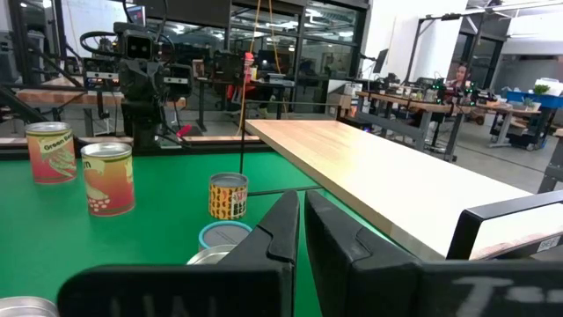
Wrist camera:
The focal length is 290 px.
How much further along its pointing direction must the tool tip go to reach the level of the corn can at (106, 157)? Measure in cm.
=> 28.7 cm
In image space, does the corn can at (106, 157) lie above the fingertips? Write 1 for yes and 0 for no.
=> 1
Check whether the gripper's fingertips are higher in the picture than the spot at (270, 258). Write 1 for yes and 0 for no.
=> 1
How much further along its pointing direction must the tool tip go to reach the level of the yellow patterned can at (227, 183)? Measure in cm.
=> 32.8 cm
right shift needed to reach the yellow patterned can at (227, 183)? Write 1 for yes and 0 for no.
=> 0
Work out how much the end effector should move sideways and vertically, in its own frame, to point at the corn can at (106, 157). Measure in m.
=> left by 0.258 m / down by 0.088 m
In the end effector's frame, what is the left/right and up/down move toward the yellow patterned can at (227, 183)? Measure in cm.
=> left by 9.4 cm / down by 14.9 cm
